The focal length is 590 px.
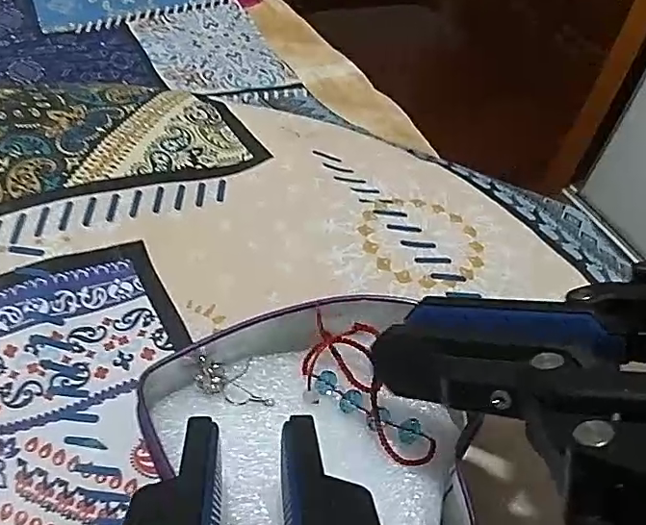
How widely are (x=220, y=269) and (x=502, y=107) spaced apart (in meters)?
1.718

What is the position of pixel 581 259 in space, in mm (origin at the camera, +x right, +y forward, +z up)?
(122, 261, 3)

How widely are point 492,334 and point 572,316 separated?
0.021 meters

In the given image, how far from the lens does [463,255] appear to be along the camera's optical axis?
244mm

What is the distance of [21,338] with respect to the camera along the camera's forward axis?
18.5 cm

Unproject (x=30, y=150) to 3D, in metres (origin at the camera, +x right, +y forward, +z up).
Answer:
(-0.129, 0.238, 0.051)

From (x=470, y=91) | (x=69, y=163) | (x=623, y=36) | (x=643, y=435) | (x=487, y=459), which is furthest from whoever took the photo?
(x=470, y=91)

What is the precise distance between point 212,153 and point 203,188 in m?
0.027

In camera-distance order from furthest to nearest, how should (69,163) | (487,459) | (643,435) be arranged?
1. (69,163)
2. (487,459)
3. (643,435)

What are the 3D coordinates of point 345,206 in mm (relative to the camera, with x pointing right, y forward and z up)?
(10, 256, 24)

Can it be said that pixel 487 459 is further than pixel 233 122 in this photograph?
No

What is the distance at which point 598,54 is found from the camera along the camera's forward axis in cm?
162.6

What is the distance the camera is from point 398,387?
5.69 inches

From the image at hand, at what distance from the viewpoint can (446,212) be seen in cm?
26.3

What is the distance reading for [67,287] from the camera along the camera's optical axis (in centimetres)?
20.4

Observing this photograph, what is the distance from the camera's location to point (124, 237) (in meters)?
0.225

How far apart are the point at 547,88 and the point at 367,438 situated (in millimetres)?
1914

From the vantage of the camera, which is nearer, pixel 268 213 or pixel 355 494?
pixel 355 494

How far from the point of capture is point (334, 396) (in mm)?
170

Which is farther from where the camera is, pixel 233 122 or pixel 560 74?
pixel 560 74

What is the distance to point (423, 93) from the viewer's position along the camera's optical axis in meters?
1.666

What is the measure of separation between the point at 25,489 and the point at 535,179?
1.548 metres

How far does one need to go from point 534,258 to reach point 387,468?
0.449ft
